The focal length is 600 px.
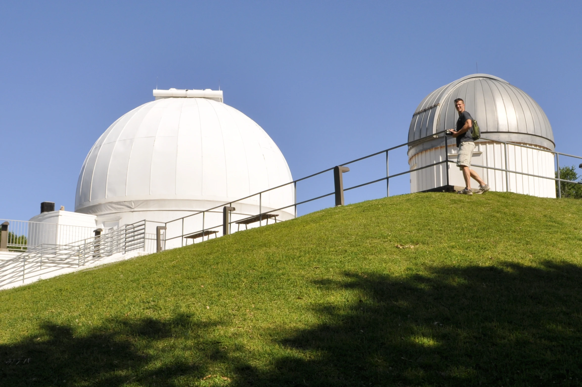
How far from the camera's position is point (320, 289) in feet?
27.0

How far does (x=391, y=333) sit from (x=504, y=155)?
48.3ft

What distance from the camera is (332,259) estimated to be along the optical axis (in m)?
9.57

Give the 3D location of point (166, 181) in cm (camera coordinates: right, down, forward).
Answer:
(-540, -54, 2595)

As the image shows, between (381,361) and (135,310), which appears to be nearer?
(381,361)

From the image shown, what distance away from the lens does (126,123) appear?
2867cm

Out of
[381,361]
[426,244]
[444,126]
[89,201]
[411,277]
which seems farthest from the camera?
[89,201]

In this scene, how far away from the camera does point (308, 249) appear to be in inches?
410

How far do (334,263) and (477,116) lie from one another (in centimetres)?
1383

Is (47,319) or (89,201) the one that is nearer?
(47,319)

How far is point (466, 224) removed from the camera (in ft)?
35.2

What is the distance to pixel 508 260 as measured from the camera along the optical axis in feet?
28.5

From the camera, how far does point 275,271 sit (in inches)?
372

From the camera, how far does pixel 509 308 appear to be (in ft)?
22.6

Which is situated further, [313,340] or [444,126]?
[444,126]

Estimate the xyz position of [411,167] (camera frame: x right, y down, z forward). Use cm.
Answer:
(458, -100, 2258)

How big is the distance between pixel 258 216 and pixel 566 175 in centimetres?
3168

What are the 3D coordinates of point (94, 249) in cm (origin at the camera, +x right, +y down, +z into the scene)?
(-776, 221, 2361)

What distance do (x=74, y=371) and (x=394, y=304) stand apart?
380cm

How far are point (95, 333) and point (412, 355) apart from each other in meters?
4.30

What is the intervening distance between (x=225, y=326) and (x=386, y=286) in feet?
7.18

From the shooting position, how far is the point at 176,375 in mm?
6172

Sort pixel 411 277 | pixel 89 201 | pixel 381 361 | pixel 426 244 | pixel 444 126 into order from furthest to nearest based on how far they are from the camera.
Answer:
pixel 89 201 → pixel 444 126 → pixel 426 244 → pixel 411 277 → pixel 381 361
